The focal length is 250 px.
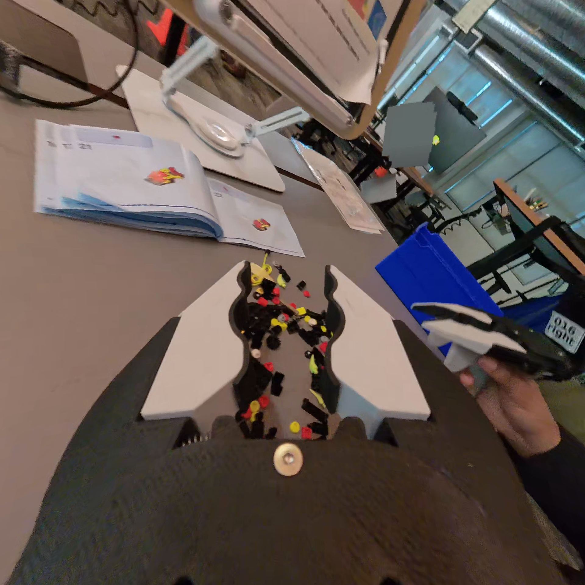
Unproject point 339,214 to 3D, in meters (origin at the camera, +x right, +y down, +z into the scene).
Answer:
(0.105, -0.175, 0.546)

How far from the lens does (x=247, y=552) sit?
0.04 metres

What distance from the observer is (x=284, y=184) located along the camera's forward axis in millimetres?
430

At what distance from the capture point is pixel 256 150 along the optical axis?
17.07 inches

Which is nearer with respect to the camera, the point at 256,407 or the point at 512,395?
the point at 256,407

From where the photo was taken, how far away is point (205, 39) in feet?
0.79

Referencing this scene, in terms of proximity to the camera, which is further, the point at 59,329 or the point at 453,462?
the point at 59,329

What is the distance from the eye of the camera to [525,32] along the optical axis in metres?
3.77

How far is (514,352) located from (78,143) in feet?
1.42

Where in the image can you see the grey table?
(95, 316)

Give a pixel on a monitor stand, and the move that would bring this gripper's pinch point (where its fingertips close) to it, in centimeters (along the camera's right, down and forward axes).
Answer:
(240,161), offset (-7.9, -18.6, 22.3)

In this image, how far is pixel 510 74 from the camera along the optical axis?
195.57 inches

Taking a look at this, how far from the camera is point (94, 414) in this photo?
0.202 feet

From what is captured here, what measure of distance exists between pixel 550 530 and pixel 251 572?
115.6 centimetres

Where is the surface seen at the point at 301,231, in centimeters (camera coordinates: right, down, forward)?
(1.4, -9.7, 38.6)

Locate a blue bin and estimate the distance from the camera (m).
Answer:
[443, 272], 0.426 m

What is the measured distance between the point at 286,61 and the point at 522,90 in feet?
24.74

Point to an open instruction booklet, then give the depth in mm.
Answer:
(126, 183), 199 mm

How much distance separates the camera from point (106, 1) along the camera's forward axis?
6.390ft

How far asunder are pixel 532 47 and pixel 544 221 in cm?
488.3

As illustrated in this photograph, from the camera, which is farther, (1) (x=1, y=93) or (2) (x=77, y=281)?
(1) (x=1, y=93)
